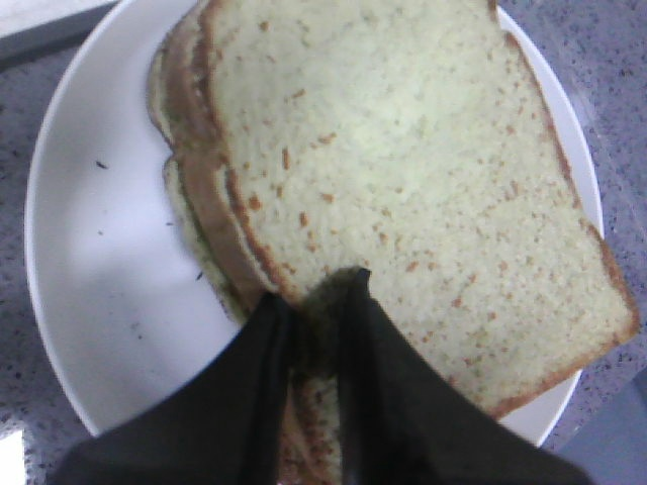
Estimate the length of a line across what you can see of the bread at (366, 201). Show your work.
True span ≈ 10.8 cm
Endpoints: (210, 271), (550, 121)
Span in pixels = √((550 - 210)² + (271 - 121)²) = 372 px
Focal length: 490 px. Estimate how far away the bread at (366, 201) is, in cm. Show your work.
Distance = focal length × true span / span in pixels = 490 × 10.8 / 372 = 14.2 cm
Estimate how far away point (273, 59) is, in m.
0.122
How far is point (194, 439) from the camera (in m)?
0.062
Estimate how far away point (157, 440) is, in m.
0.061
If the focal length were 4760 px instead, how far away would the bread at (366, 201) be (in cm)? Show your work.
Distance = focal length × true span / span in pixels = 4760 × 10.8 / 372 = 138.2 cm
